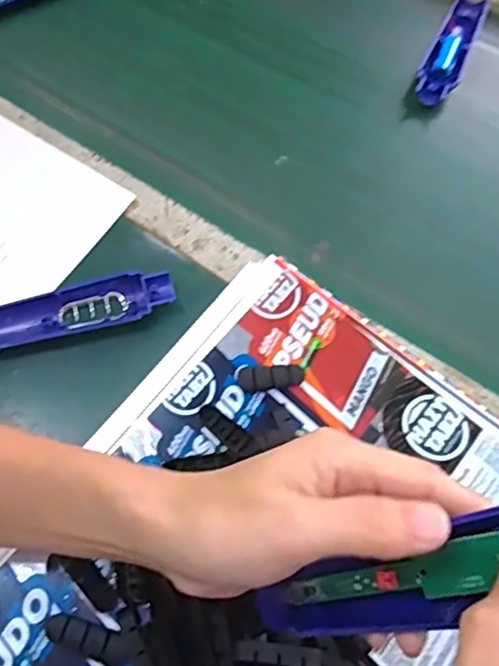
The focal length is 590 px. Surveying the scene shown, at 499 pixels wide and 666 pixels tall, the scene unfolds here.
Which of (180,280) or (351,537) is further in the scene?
(180,280)

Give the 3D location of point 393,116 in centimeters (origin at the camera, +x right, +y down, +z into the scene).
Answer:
(14.1, -21.1, 56.4)

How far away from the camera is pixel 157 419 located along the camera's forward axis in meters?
0.422

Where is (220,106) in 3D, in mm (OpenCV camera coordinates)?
(-28, -220, 549)

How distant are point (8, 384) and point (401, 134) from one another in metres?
0.418

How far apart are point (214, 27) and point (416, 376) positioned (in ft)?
1.367

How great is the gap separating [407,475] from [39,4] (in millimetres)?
597

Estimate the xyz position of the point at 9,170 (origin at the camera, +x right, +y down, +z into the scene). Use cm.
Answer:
(-21.1, -14.3, 49.0)

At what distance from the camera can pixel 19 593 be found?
379mm

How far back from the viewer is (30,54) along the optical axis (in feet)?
1.834

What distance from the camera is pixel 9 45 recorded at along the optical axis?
22.20 inches

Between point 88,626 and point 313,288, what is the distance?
265mm

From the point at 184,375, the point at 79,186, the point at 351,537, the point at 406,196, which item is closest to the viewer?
the point at 351,537

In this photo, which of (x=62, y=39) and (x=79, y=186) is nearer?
(x=79, y=186)

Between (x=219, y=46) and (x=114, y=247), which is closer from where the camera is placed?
(x=114, y=247)

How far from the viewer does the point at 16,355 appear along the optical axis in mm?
436

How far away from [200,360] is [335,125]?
0.276 metres

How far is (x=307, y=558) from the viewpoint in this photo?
0.247 m

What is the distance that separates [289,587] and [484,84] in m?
0.500

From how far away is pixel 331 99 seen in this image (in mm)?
574

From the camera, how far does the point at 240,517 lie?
253 millimetres

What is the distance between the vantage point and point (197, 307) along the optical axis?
0.463 meters

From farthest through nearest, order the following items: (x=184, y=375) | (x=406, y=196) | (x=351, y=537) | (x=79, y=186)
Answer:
(x=406, y=196)
(x=79, y=186)
(x=184, y=375)
(x=351, y=537)
